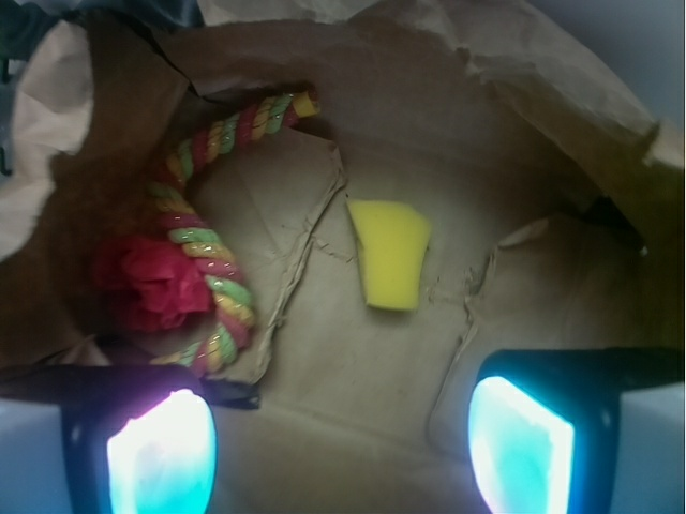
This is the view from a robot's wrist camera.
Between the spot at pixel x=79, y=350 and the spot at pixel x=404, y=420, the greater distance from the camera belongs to the spot at pixel x=404, y=420.
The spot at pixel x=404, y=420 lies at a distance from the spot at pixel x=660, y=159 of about 0.17 metres.
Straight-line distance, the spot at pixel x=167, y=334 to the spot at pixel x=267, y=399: 0.07 metres.
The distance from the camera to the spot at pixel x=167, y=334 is 0.20 metres.
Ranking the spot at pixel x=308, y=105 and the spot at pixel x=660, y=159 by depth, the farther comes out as the spot at pixel x=308, y=105.
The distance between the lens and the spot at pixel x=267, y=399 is 0.20 metres.
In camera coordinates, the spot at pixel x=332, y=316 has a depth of 0.21 metres.
